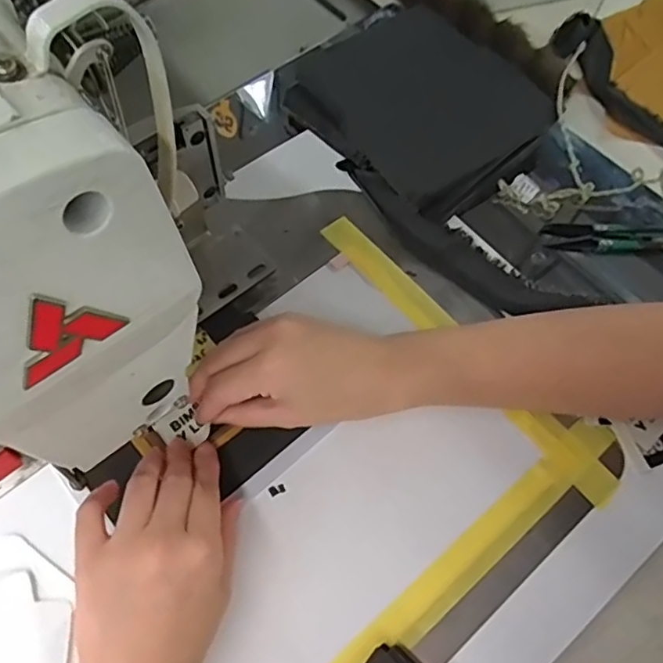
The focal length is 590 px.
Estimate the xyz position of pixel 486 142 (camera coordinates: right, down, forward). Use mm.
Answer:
(124, -152, 480)

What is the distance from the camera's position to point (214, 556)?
29.7 centimetres

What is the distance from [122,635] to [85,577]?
3.4 centimetres

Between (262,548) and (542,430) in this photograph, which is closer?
(262,548)

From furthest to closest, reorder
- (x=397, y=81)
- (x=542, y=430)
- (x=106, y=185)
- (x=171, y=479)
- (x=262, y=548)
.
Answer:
(x=397, y=81) > (x=542, y=430) > (x=262, y=548) > (x=171, y=479) > (x=106, y=185)

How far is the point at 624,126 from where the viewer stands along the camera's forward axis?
544 mm

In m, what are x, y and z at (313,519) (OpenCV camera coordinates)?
(-0.011, 0.118, 0.371)

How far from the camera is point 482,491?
1.297 ft

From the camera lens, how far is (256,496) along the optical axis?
0.364 metres

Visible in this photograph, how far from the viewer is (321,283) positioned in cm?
43.5

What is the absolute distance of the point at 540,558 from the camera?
35.8cm

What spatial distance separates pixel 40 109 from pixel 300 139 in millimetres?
360

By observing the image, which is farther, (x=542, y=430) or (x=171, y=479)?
(x=542, y=430)

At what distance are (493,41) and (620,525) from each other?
423 millimetres

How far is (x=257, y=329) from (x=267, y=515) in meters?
0.118

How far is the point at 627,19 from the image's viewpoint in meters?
0.611

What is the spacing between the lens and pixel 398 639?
1.092 ft

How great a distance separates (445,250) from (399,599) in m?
0.246

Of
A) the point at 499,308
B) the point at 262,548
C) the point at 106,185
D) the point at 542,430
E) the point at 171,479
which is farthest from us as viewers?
the point at 499,308

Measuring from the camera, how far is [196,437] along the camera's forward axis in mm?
373

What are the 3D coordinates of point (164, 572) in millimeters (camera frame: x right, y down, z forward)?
(-80, 115, 279)

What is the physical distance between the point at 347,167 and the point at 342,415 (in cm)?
21.7

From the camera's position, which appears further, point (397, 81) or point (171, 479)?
point (397, 81)
